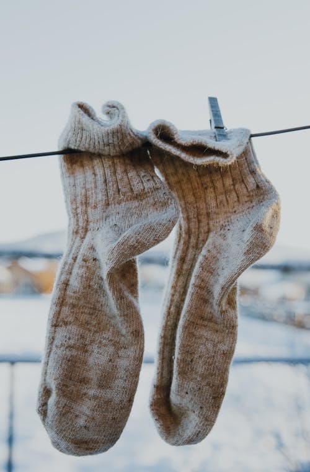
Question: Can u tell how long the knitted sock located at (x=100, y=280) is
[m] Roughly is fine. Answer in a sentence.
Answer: It measures roughly 0.28 meters.

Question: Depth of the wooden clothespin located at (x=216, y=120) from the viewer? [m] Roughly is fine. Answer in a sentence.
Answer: I'd estimate 0.55 meters.

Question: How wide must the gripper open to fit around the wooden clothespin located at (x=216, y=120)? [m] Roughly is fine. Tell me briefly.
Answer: 0.01 meters, roughly.

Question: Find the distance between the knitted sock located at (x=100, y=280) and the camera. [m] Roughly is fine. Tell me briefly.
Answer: Close to 0.53 meters.

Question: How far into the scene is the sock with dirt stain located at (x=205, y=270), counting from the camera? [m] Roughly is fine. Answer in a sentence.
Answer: It's roughly 0.55 meters from the lens.

